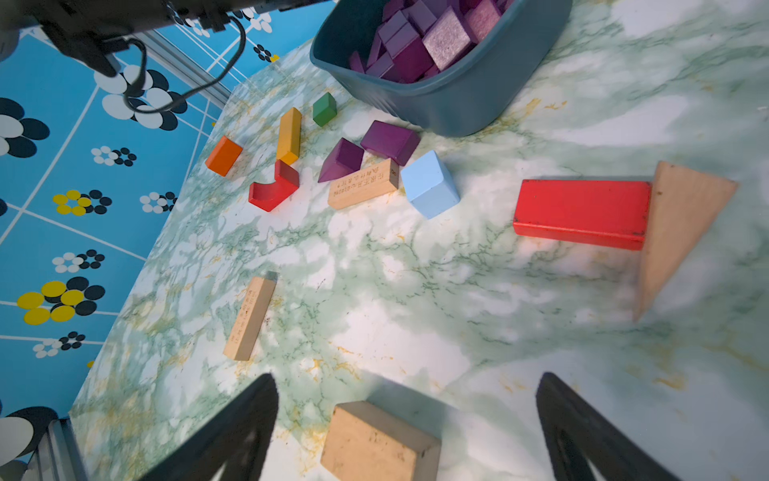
(1) Approach-axis distance from fingertips to the yellow bar seen at 289,137, please.
(A) 0.31 m (B) 0.20 m
Solution: (A) 0.31 m
(2) How far am I from the tan block seen at 375,448, measured at the fingertips?
(A) 0.04 m (B) 0.07 m
Solution: (B) 0.07 m
(3) lateral delta fingertips to the yellow bar seen at 289,137
(A) 0.15 m to the right (B) 0.15 m to the left
Solution: (B) 0.15 m to the left
